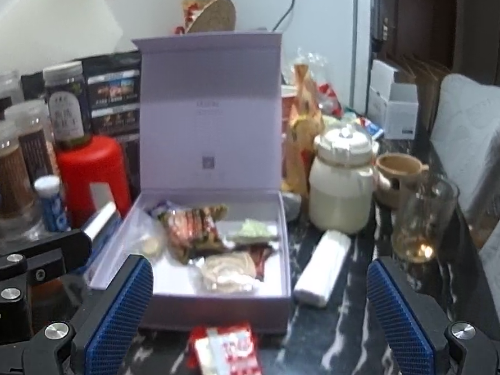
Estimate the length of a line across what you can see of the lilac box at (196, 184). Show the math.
True size ≈ 21.9 cm
Opposite edges: (141, 187), (280, 181)
Size in pixels = √((280 - 141)² + (187 - 181)²) = 139 px
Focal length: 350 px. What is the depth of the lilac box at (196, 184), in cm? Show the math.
Distance from the camera = focal length × true size / size in pixels = 350 × 21.9 / 139 = 55.1 cm
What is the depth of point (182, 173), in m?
0.524
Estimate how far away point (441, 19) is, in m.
3.214
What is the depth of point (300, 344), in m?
0.334
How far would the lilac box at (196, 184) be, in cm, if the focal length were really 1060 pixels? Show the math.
Distance from the camera = focal length × true size / size in pixels = 1060 × 21.9 / 139 = 167.0 cm
